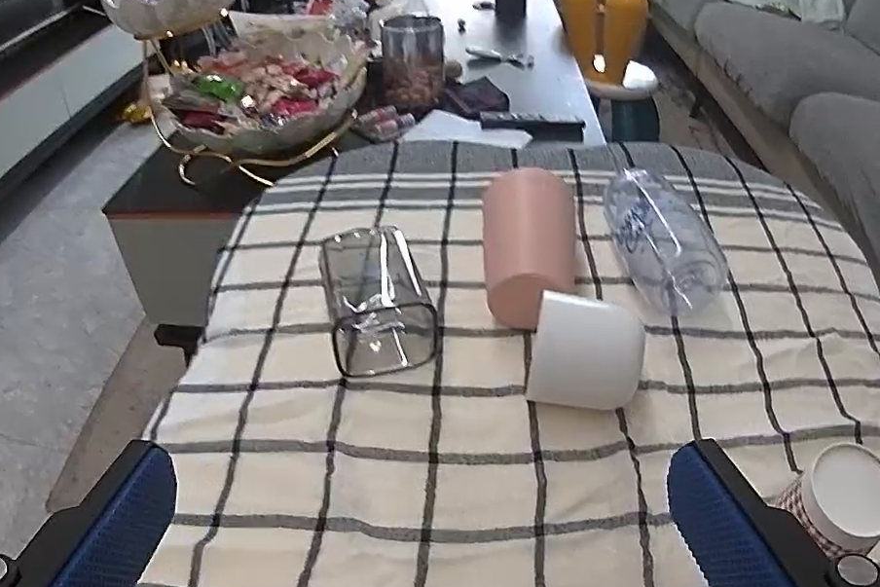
the paper cup at (842, 499) camera range (mm) = 197
width across the pink cup at (528, 205) (mm) = 64
depth of the white cup at (587, 350) (mm) = 328
real distance the paper cup at (842, 499) to the white cup at (587, 350) (mm) = 166
